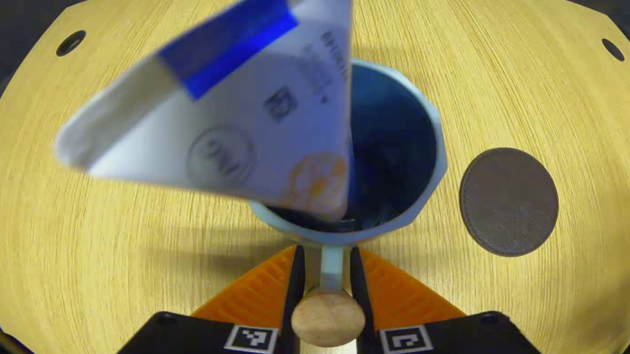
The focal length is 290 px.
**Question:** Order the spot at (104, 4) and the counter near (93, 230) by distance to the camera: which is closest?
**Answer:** The counter near (93, 230)

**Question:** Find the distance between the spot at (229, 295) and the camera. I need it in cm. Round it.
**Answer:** 10 centimeters

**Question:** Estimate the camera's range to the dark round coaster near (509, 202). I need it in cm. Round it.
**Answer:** 20 centimeters

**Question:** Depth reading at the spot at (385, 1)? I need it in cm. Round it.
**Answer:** 27 centimeters

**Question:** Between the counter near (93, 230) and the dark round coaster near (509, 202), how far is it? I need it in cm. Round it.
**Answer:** 37 centimeters

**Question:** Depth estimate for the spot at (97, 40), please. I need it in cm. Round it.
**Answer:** 29 centimeters

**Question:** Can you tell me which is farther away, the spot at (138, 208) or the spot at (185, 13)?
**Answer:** The spot at (185, 13)

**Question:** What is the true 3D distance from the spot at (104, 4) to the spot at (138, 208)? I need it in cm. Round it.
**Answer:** 41 centimeters

